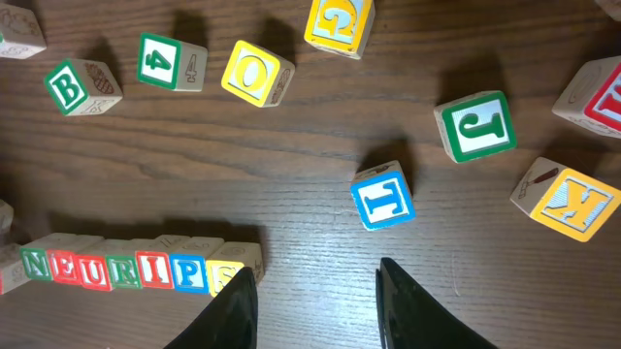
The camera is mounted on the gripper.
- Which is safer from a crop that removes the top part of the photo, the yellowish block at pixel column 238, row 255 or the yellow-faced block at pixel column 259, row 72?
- the yellowish block
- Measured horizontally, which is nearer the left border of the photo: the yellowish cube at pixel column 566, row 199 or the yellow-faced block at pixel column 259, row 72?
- the yellow-faced block
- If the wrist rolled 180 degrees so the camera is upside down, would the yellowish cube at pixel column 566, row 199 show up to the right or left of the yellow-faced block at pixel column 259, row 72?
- left
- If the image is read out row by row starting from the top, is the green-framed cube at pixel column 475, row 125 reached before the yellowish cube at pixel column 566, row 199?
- yes
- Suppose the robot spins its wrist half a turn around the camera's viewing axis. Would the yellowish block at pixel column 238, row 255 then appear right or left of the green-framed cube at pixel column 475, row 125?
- right
